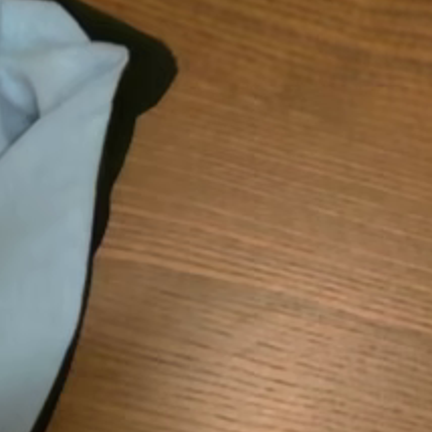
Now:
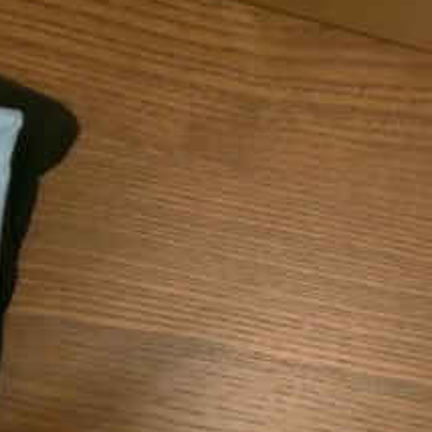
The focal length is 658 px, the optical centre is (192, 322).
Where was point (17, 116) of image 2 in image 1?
[122, 51]
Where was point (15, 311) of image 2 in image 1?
[103, 254]
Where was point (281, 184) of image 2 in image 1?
[376, 141]
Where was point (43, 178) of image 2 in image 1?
[139, 120]
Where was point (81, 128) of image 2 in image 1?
[179, 70]
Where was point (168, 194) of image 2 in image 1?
[262, 145]
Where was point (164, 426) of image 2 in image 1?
[245, 379]
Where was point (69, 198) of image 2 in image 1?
[162, 142]
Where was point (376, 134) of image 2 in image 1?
out of view
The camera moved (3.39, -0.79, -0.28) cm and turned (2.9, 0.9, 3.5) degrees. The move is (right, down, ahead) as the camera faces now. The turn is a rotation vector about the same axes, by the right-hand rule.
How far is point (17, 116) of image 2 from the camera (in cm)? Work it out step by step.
Same point in image 1: (122, 51)
Lens distortion: small
Corrected for the turn = (122, 51) rotated by (-2.9, -0.9, -3.5) degrees = (98, 94)
Parallax in x = 98 - 17 = 81 px
Pixels from centre = 98 - 192 = -94 px
Depth = (focal length · move right - pixels from centre · move ahead) / parallax = (658 · 3.39 - (-94) · (-0.28)) / 81 = (2230.62 - 26.32) / 81 = 2204.3 / 81 = 27.2 cm
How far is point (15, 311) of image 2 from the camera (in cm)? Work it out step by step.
Same point in image 1: (103, 254)
Lens distortion: small
Corrected for the turn = (103, 254) rotated by (-2.9, -0.9, -3.5) degrees = (90, 293)
Parallax in x = 90 - 15 = 75 px
Pixels from centre = 90 - 192 = -102 px
Depth = (focal length · move right - pixels from centre · move ahead) / parallax = (658 · 3.39 - (-102) · (-0.28)) / 75 = (2230.62 - 28.56) / 75 = 2202.06 / 75 = 29.4 cm
